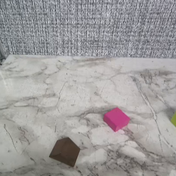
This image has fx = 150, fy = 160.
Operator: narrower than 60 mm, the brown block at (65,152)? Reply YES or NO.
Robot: YES.
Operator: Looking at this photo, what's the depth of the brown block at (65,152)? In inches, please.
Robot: 8.2 in.
